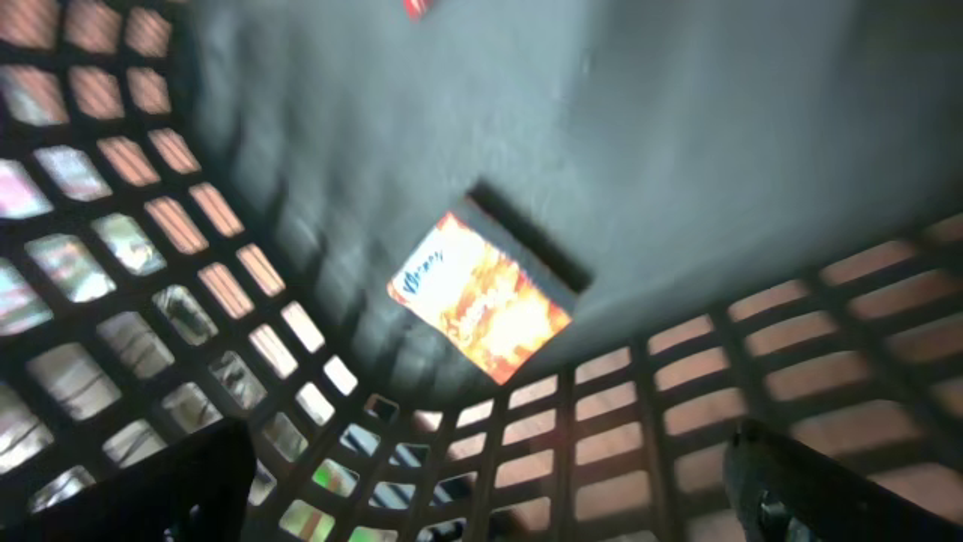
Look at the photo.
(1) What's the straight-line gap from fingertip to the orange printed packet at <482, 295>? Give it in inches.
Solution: 4.9 inches
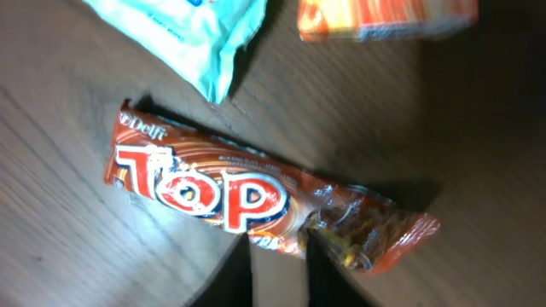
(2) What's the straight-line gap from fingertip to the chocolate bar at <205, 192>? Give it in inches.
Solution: 2.2 inches
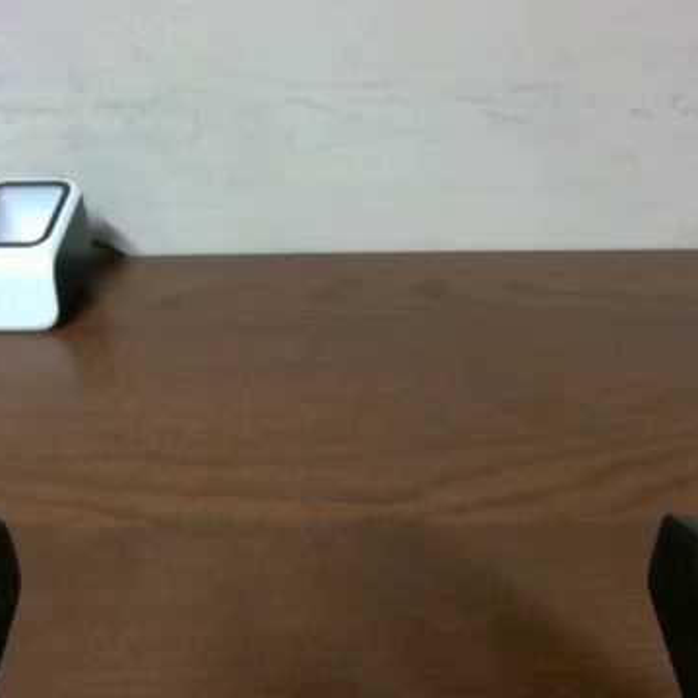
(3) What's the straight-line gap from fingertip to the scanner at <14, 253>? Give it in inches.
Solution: 17.6 inches
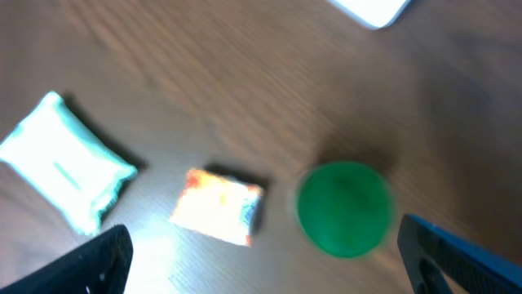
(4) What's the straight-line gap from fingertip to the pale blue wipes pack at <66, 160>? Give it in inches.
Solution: 9.8 inches
